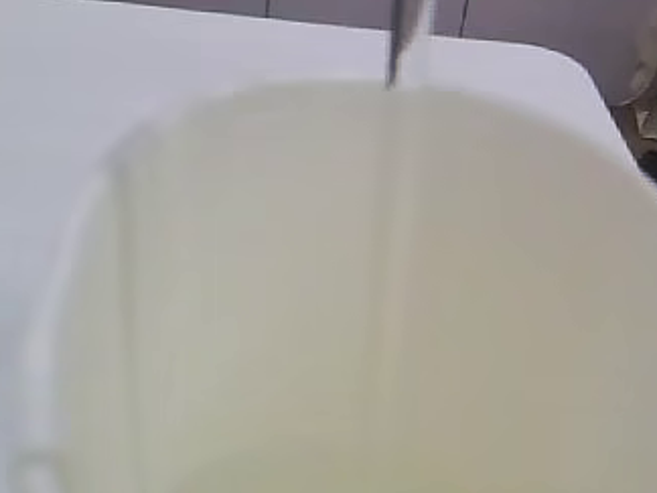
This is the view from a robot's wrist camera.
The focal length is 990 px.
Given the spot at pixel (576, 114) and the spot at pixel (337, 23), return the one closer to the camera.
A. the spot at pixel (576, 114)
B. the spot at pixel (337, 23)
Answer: A
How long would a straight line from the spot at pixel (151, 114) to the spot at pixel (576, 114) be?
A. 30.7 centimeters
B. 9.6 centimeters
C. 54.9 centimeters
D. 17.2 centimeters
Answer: D
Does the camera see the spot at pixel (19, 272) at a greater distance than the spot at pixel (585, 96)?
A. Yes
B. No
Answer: B
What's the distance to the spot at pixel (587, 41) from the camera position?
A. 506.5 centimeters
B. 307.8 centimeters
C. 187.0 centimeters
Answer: C
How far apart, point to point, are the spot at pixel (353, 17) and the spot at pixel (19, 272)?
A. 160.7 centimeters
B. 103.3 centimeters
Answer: A
